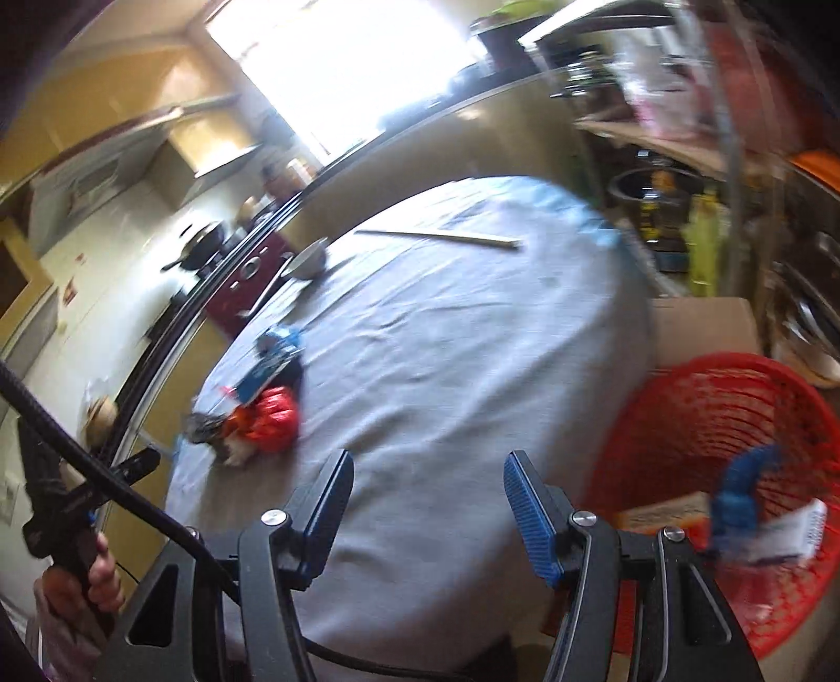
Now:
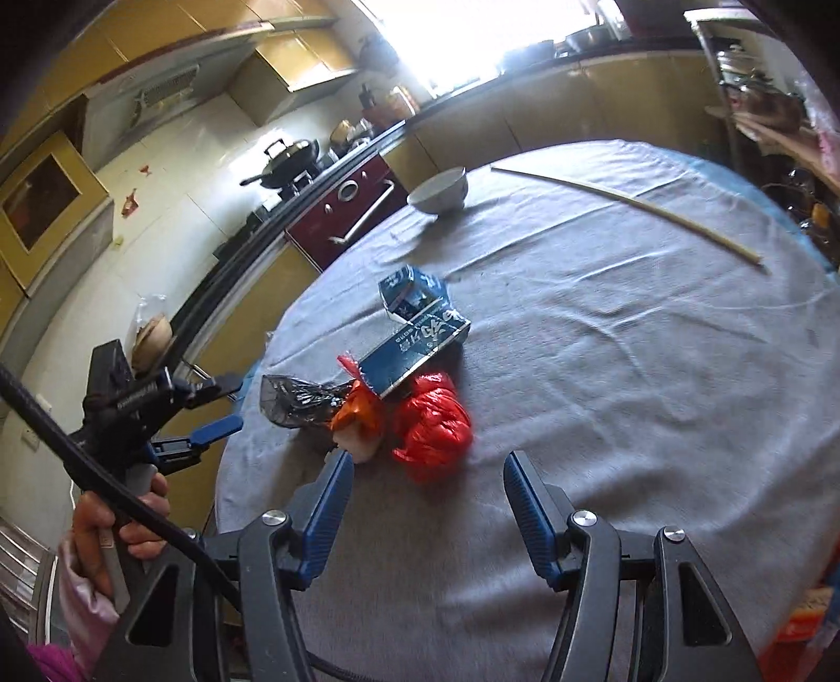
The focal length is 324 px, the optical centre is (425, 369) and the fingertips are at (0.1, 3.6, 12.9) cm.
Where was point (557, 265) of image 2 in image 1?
[368, 300]
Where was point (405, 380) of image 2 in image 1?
[259, 394]
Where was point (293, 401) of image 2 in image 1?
[203, 427]
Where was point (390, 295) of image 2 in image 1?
[259, 346]
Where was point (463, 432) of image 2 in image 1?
[289, 417]
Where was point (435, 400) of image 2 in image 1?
[272, 401]
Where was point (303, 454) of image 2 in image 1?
[218, 470]
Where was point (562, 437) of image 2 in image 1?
[348, 408]
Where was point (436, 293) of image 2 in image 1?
[289, 339]
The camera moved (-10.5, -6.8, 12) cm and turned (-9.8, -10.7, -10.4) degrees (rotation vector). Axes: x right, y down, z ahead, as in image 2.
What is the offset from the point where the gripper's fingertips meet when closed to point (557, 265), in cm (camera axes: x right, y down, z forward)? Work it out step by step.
In image 1: (368, 300)
Lens distortion: too large to triangulate
Depth ≈ 28.9 cm
Right of the camera ≈ 13.1 cm
Down from the camera ≈ -10.3 cm
Offset = (right, down, depth) - fingertips = (13.1, -10.3, 28.9) - (0.1, 3.6, 12.9) = (13.0, -13.9, 16.0) cm
Would closing now pinch that exact spot? no
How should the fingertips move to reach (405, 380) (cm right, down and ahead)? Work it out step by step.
In image 1: (259, 394)
Lens distortion: too large to triangulate
Depth ≈ 23.5 cm
Right of the camera = (x - centre x) · depth / focal length = (405 - 425) · 23.5 / 324 = -1.5 cm
Down from the camera = (y - centre y) · depth / focal length = (380 - 369) · 23.5 / 324 = 0.8 cm
Offset = (right, down, depth) - fingertips = (-1.5, 0.8, 23.5) - (0.1, 3.6, 12.9) = (-1.6, -2.8, 10.6) cm
Would closing now pinch that exact spot? no
